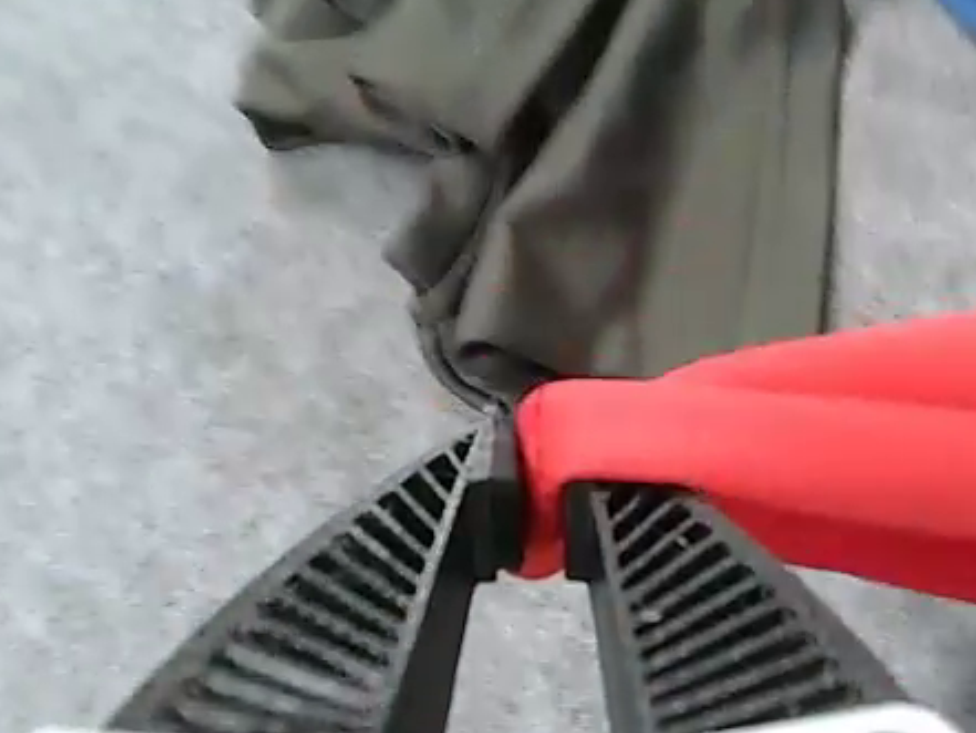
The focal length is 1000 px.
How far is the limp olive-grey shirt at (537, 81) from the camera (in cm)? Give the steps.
Actual size ≈ 14.7 cm
Endpoints: (242, 81), (842, 81)
Size in pixels = 842 − 242 = 600 px
Distance from the camera = focal length × actual size ÷ size in pixels = 1000 × 14.7 ÷ 600 = 24.5 cm
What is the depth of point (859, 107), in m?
0.23
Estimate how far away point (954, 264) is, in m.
0.21
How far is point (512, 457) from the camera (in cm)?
12.7
